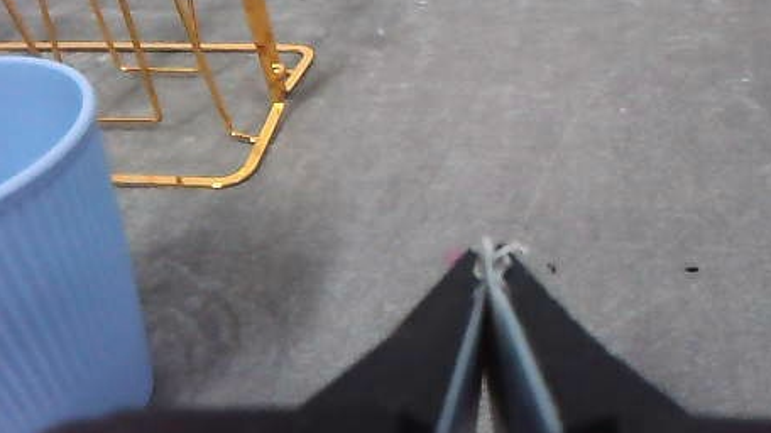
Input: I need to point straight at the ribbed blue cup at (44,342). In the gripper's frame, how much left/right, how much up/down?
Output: The gripper should go 11.8 cm left and 5.5 cm down.
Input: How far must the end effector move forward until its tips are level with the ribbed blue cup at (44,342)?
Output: Around 5.1 cm forward.
